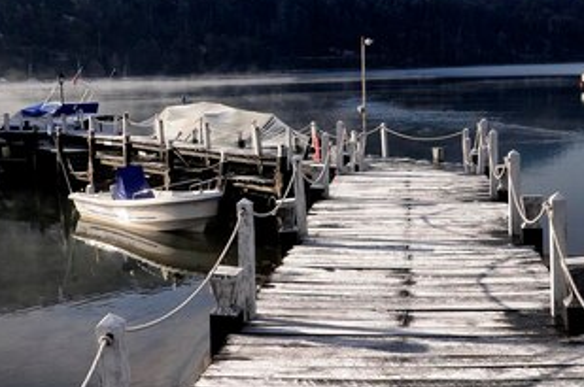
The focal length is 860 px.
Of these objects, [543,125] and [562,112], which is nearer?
[543,125]

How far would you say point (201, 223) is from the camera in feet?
91.3

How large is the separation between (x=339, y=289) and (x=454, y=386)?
12.1 ft

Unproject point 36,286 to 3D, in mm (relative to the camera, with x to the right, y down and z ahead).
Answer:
(-6679, 2424, 22349)

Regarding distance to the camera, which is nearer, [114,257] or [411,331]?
[411,331]

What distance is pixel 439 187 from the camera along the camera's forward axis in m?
20.2

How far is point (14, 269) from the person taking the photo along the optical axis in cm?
2468

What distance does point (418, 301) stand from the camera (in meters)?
10.9

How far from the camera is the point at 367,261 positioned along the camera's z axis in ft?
43.1

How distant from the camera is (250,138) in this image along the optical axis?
3354cm

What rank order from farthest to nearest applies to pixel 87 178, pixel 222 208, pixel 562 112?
pixel 562 112 → pixel 87 178 → pixel 222 208

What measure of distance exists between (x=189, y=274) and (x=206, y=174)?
9.48 m

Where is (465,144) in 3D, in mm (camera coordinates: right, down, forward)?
(4841, -1371, 24099)

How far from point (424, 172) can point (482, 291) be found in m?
11.8

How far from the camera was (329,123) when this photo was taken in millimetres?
64929

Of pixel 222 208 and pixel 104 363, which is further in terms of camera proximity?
pixel 222 208

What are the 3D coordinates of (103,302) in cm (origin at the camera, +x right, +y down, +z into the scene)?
(-451, 262, 2043)

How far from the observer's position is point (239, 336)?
9.57 m

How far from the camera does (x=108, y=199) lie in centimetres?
2950

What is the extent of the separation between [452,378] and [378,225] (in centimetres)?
780

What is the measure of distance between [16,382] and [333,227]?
6234 millimetres

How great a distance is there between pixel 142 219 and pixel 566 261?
64.7ft

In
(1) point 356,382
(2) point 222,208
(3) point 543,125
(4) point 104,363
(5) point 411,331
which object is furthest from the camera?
(3) point 543,125
